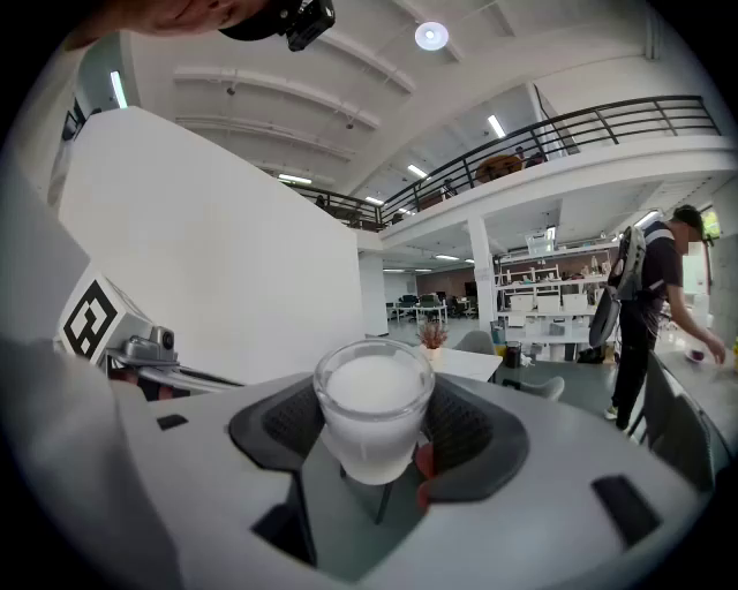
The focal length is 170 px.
### camera to the surface at (319, 262) distance pls
~1.53 m

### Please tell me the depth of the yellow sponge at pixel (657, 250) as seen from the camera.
not found

### Point to any cup.
(371, 406)

